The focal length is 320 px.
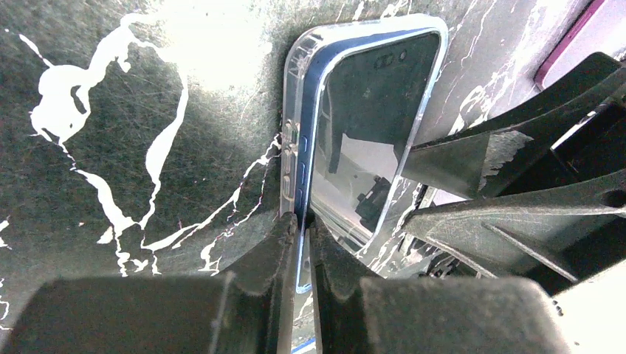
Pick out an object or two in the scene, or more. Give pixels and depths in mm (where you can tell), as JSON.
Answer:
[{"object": "clear case", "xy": [291, 96]}, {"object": "phone", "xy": [368, 125], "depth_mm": 134}]

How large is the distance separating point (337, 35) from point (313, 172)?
0.05 meters

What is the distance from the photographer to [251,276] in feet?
0.24

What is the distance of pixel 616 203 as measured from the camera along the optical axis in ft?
0.40

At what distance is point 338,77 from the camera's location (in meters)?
0.10

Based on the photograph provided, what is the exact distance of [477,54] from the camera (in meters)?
0.18

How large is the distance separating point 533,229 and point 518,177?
0.197ft

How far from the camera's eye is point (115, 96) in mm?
83

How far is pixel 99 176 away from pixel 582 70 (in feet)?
0.74

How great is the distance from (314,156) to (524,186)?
0.15 m

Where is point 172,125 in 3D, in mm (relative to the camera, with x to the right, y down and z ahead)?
(-42, -17, 98)

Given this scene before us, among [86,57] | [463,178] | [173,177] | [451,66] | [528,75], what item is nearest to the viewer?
[86,57]

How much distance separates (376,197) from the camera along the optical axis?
0.18 m

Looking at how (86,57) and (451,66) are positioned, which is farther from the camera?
(451,66)

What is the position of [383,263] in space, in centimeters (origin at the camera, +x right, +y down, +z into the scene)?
(7.6, 8.3, 31.8)

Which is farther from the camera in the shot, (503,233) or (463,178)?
(463,178)

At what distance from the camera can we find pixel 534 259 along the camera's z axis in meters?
0.16

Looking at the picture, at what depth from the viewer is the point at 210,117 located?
4.10 inches
